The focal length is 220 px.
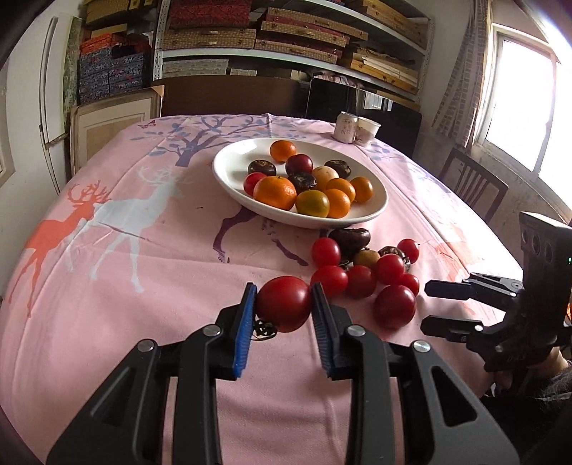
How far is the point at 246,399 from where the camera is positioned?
11.0 cm

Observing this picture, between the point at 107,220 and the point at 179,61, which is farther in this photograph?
the point at 179,61

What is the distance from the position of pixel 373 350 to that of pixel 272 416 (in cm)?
8.8

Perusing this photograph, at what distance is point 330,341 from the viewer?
0.076 meters

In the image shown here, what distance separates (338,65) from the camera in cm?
109.9

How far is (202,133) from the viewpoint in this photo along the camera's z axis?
0.471 meters

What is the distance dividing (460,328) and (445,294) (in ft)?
0.231

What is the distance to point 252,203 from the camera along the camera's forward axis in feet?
0.720

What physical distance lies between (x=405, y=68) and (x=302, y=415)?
77.99 inches

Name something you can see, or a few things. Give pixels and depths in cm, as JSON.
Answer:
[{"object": "red tomato", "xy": [284, 303], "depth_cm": 10.6}]

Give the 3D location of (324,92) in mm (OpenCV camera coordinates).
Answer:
(251, -862, 1113)

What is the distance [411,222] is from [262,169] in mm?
249

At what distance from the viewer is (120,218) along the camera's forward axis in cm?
21.3

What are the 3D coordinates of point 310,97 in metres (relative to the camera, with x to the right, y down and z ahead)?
(0.166, -0.821, 1.119)

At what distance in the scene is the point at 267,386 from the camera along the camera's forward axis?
12.0cm

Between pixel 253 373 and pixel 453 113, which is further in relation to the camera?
pixel 453 113

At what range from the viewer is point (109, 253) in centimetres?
17.1

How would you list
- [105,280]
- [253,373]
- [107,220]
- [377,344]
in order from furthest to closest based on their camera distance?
1. [107,220]
2. [105,280]
3. [253,373]
4. [377,344]
